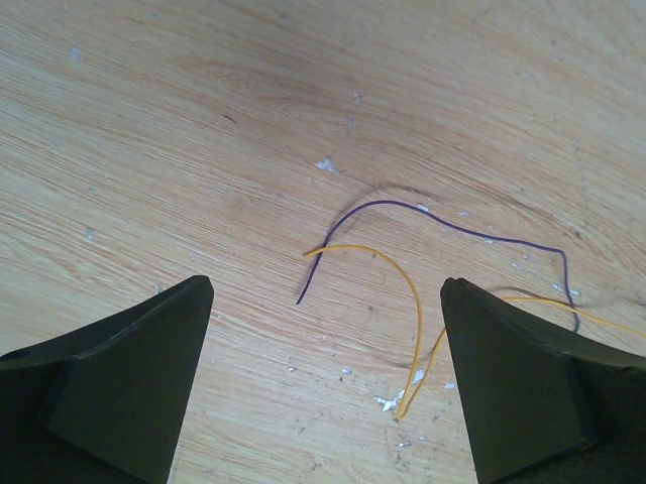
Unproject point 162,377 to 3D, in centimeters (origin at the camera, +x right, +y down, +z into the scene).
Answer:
(-4.4, 3.7, 10.7)

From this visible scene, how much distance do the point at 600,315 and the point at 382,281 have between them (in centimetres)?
16.8

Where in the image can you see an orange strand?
[419,307]

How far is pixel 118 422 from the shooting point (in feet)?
0.28

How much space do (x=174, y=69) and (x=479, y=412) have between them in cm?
21.3

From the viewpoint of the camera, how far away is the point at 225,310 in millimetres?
236

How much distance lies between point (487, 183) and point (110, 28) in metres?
0.23

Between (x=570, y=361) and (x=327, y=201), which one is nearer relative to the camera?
(x=570, y=361)

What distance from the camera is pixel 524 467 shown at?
0.09 m

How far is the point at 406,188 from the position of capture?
0.796 feet

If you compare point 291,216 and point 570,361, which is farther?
point 291,216

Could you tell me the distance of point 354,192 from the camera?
23.8 cm

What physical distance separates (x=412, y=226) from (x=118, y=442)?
0.20 metres

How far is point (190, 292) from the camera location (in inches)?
5.04

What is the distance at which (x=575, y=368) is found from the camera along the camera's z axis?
0.07 metres

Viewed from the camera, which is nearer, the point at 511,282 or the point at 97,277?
the point at 97,277

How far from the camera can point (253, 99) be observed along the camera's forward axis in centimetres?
22.0

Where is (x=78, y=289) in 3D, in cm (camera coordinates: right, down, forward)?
(-13.8, 2.6, 22.0)
